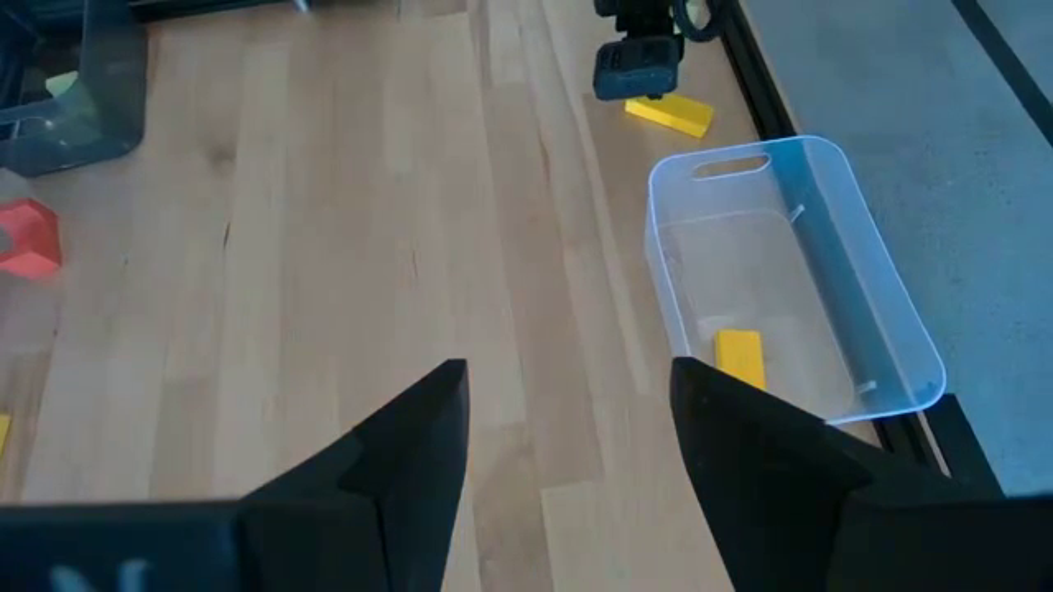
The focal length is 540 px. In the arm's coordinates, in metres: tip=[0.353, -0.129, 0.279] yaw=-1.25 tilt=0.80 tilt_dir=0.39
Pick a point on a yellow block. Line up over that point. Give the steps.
Yellow block: pixel (741, 352)
Spot straight below the gripper: (564, 501)
Gap right in the image ≈ 0.128 m
Gap up in the image ≈ 0.098 m
Image right, in the arm's axes = (cos(yaw), sin(yaw)) = (cos(-1.25), sin(-1.25)) = (0.315, -0.949)
Image up, in the arm's axes = (-sin(yaw), cos(yaw)) = (0.949, 0.315)
Move = gap right × image right + gap up × image up = 0.128 × (0.315, -0.949) + 0.098 × (0.949, 0.315) = (0.133, -0.091) m
Target = tip + move = (0.353, -0.129) + (0.133, -0.091) = (0.486, -0.220) m
Length of the move = √(0.133² + (-0.091)²) = 0.161 m
Already lined up (within 0.02 m)? 0.161 ≥ 0.02, so no
